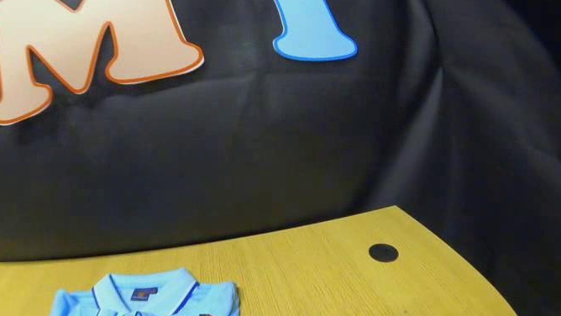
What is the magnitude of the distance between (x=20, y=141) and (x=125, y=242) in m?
0.284

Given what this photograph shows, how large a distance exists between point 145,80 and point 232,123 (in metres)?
0.151

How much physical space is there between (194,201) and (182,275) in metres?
0.142

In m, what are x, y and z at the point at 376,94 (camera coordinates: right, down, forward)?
(0.205, -0.150, 0.514)

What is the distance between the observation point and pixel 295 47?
16.63 inches

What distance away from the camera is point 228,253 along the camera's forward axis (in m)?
0.433

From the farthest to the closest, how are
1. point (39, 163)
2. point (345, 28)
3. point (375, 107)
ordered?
point (375, 107)
point (345, 28)
point (39, 163)

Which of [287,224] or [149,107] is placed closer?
[149,107]

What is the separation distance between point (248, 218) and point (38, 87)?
0.438 m

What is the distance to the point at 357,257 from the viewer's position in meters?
0.418

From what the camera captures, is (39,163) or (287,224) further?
(287,224)

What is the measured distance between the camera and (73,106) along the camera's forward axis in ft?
0.981

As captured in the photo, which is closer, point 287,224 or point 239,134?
point 239,134

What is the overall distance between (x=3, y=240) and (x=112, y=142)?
0.364 meters

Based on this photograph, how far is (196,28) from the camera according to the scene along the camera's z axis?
0.356m

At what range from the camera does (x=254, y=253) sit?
43.4cm

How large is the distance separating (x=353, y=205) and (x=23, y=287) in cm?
71.2

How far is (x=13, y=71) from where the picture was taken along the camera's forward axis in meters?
0.230

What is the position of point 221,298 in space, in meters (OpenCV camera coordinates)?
(-0.064, 0.199, 0.288)

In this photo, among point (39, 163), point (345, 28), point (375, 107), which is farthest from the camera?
point (375, 107)

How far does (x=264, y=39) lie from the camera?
1.320ft

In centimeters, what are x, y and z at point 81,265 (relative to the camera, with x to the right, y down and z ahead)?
(-36.5, 22.6, 35.9)

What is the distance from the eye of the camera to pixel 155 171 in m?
0.383
